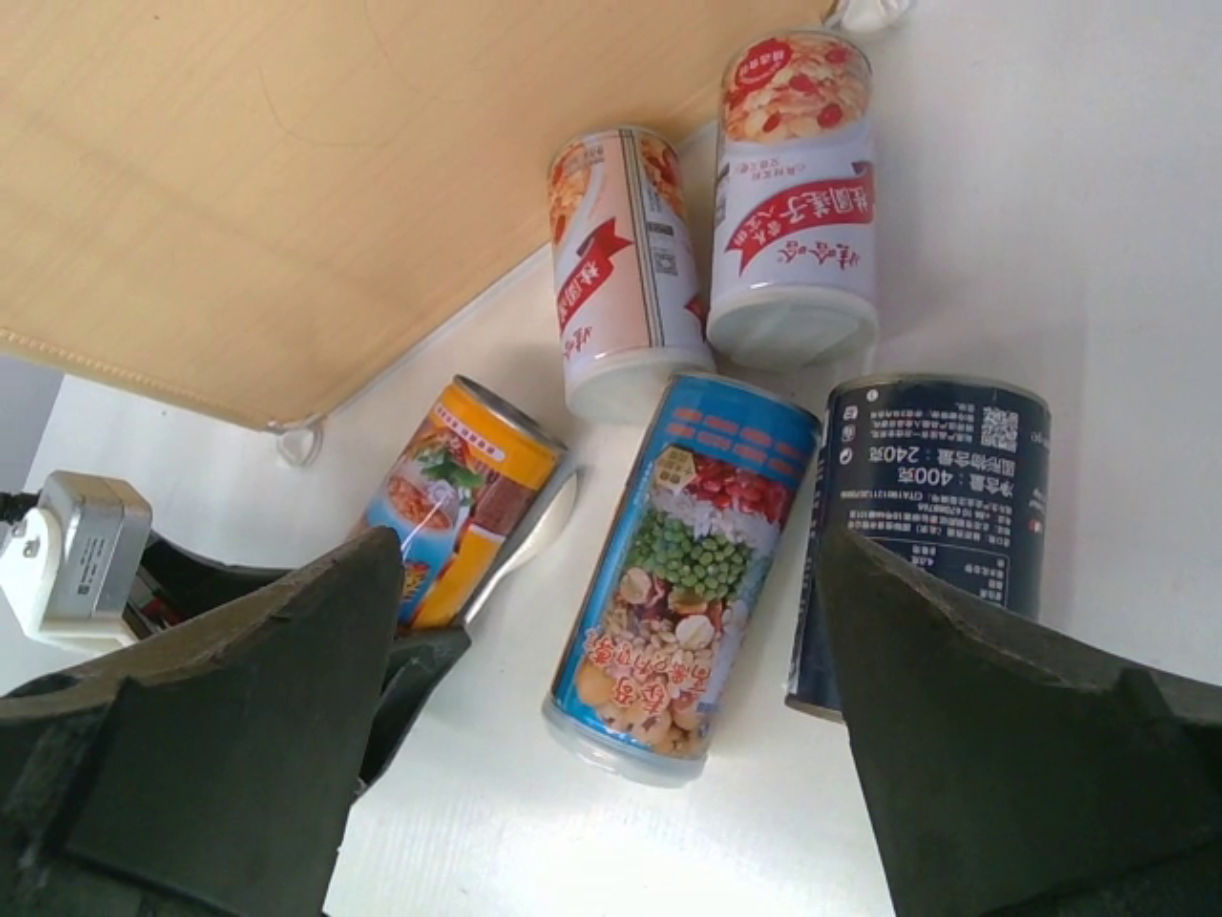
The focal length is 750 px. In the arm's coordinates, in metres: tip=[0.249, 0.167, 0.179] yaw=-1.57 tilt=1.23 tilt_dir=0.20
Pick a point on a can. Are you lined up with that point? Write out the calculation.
Can: pixel (728, 449)
Spot straight below the gripper: (821, 607)
Gap right in the picture ≈ -0.015 m
Gap up in the picture ≈ 0.052 m
Picture right, in the arm's axes = (cos(yaw), sin(yaw)) = (cos(-1.57), sin(-1.57)) = (0.001, -1.000)
Picture up, in the arm's axes = (-sin(yaw), cos(yaw)) = (1.000, 0.001)
Move = gap right · picture right + gap up · picture up = -0.015 · (0.001, -1.000) + 0.052 · (1.000, 0.001) = (0.052, 0.015) m
Goal = tip + move = (0.249, 0.167) + (0.052, 0.015) = (0.301, 0.182) m
Distance to move = √(0.052² + 0.015²) = 0.054 m
Lined up (within 0.02 m)? 0.054 ≥ 0.02, so no
